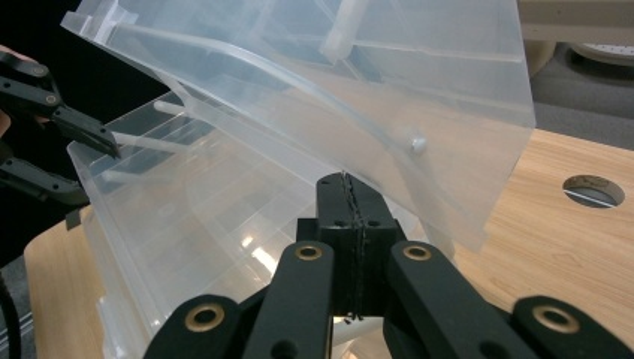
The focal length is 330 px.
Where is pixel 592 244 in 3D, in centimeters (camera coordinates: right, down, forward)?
(25.2, 5.9, 29.4)

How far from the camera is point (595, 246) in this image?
0.291 meters

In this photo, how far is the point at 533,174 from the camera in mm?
370

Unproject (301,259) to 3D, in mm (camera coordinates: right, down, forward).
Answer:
(-3, 17, 70)

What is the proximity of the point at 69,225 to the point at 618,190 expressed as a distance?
0.710 meters

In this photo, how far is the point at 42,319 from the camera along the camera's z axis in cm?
37.0

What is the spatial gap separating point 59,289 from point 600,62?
7.057ft

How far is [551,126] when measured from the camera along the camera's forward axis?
1312mm

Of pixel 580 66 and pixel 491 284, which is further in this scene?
pixel 580 66

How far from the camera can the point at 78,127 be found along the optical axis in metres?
0.207

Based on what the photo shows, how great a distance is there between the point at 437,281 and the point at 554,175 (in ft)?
1.271

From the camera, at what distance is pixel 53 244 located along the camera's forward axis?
0.472 m

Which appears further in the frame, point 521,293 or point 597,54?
point 597,54

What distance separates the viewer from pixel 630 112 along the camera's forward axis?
1.264 metres

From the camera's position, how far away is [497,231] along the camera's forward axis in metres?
0.326

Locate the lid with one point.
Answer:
(335, 74)

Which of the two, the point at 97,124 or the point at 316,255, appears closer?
the point at 316,255

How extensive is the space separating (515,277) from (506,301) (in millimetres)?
27
